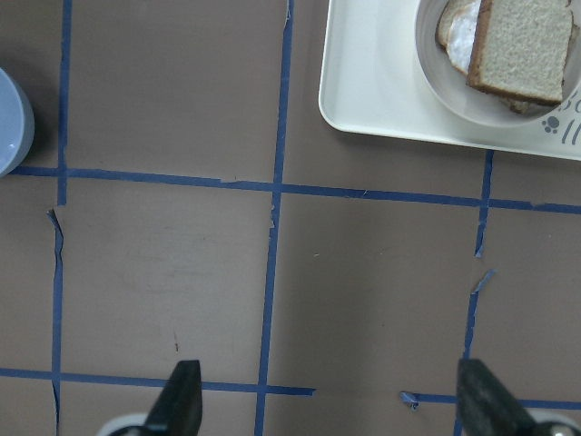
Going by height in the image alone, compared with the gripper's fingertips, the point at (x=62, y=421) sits lower.
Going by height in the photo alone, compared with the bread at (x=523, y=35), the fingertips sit lower.
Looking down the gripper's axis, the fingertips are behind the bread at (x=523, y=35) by 0.301 meters.
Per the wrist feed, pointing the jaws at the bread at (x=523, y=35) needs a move up.
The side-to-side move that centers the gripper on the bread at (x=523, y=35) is 0.223 meters right.
